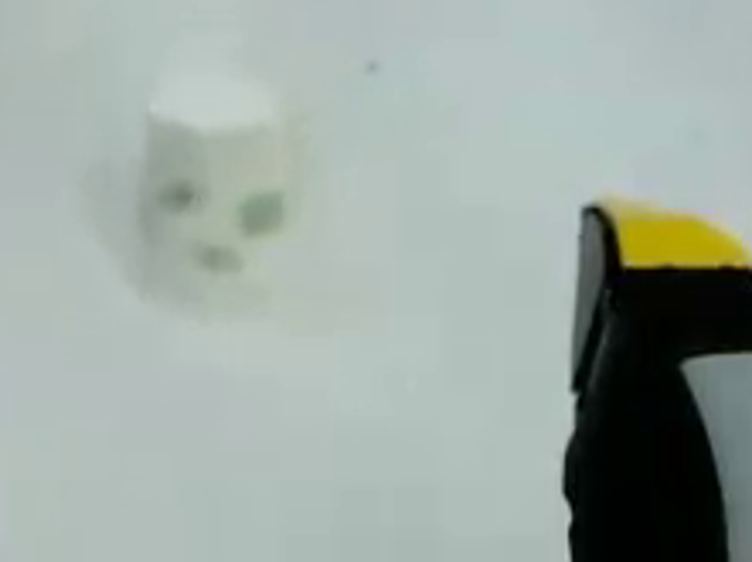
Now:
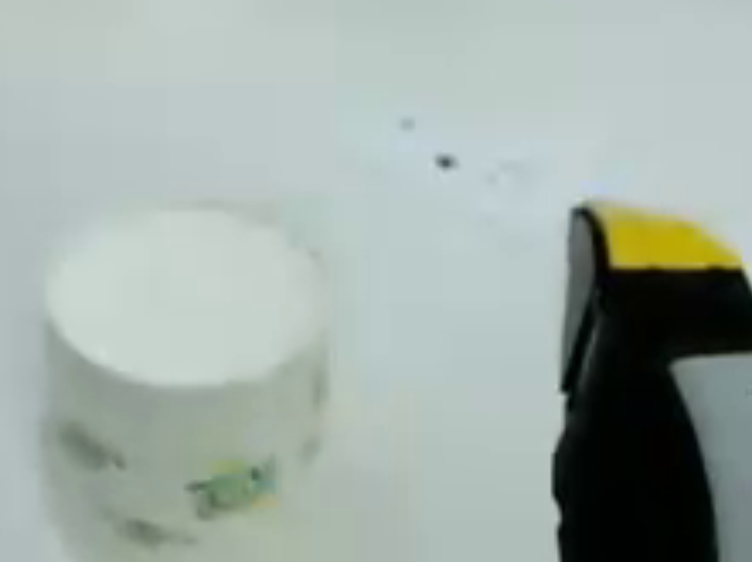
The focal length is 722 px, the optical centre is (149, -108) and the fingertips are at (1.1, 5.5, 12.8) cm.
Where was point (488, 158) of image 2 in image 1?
[439, 127]
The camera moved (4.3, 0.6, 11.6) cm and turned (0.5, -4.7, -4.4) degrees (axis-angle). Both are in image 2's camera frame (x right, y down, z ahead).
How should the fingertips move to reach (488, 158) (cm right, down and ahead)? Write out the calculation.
Match in image 1: (439, 127)
Lens distortion: too large to triangulate
Depth by eye ≈ 27.4 cm
Right of the camera ≈ 14.7 cm
Down from the camera ≈ 11.6 cm
From the fingertips = (right, down, depth) - fingertips = (14.7, 11.6, 27.4) - (1.1, 5.5, 12.8) = (13.6, 6.1, 14.6) cm
Between the fingers? no
